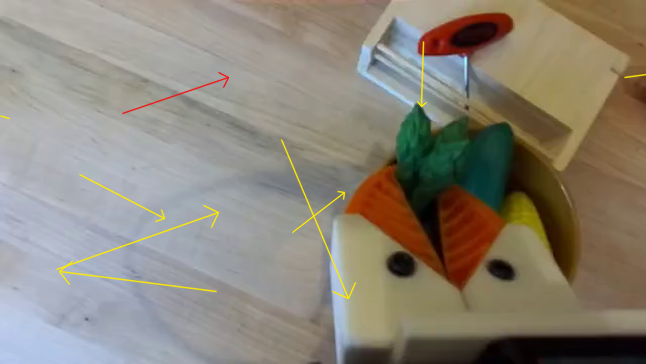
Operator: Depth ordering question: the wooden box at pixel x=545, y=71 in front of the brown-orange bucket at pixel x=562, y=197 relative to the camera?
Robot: No.
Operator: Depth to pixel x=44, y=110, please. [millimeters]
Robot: About 358 mm.
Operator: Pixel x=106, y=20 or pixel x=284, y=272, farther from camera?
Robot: Pixel x=106, y=20.
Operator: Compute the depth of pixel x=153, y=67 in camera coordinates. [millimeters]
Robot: About 370 mm.
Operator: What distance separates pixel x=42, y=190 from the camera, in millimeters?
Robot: About 341 mm.
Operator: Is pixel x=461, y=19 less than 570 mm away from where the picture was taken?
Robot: Yes.
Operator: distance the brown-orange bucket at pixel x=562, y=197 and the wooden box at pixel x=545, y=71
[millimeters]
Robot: About 126 mm.
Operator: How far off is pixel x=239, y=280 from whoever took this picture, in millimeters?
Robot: About 325 mm.
